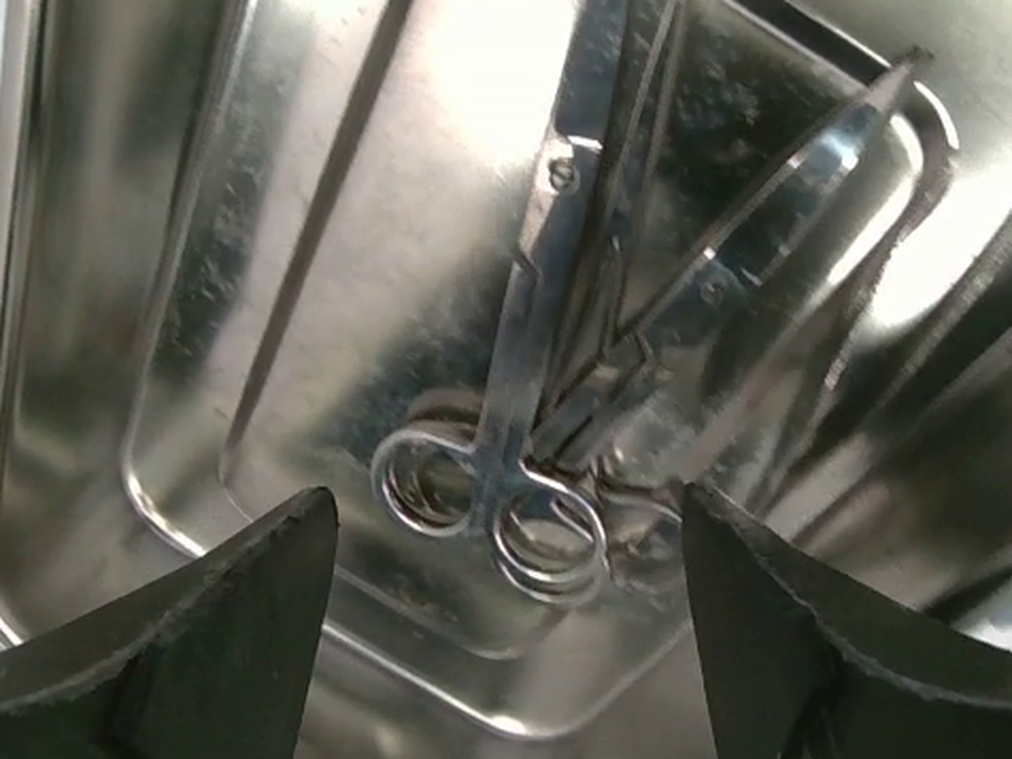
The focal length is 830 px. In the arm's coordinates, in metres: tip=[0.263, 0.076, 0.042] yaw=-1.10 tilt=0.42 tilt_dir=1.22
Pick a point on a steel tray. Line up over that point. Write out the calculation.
Steel tray: pixel (290, 203)
Spot straight below the gripper: (553, 414)
Error right in the picture ~ -0.054 m
Error up in the picture ~ 0.039 m
Picture right, in the arm's axes = (cos(yaw), sin(yaw)) = (cos(-1.10), sin(-1.10)) = (0.454, -0.891)
Picture up, in the arm's axes = (-sin(yaw), cos(yaw)) = (0.891, 0.454)
Move = error right * picture right + error up * picture up = -0.054 * (0.454, -0.891) + 0.039 * (0.891, 0.454) = (0.010, 0.066) m
Target = tip + move = (0.263, 0.076) + (0.010, 0.066) = (0.273, 0.142) m
Length of the move = sqrt(0.010**2 + 0.066**2) = 0.067 m
Lined up to begin with (within 0.02 m)? 0.067 >= 0.02, so no
